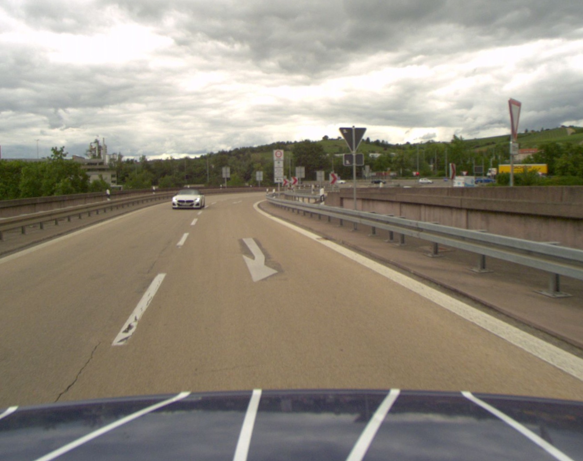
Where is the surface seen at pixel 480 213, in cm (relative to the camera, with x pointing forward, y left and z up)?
(775, -339, 34)

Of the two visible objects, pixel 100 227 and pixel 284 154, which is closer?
pixel 100 227

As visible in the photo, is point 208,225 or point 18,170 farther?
point 18,170

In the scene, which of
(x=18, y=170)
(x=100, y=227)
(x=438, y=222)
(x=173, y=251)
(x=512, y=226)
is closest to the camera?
(x=512, y=226)

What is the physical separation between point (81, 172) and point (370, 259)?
4225 cm

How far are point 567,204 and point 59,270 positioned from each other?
10.9 metres

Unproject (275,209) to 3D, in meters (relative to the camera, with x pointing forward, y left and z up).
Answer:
(25.76, 1.16, 1.39)

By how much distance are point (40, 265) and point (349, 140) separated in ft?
27.6

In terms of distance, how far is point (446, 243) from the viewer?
660 centimetres

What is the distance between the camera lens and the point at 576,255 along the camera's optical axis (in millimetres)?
5996

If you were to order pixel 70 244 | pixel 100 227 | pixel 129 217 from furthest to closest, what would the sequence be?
pixel 129 217
pixel 100 227
pixel 70 244

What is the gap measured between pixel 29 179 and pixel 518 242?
44712 millimetres

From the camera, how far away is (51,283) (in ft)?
23.0

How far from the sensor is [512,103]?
995 cm

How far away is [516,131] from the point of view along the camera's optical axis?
34.3ft

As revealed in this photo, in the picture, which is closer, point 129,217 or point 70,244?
point 70,244

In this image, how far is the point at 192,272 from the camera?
7.73 meters

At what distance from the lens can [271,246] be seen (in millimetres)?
10800

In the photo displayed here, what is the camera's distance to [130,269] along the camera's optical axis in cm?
800

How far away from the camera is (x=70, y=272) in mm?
7813

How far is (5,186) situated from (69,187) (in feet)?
25.6

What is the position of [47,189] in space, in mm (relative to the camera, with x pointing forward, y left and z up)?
(39658, 25155, 4132)

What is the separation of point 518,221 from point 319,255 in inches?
156
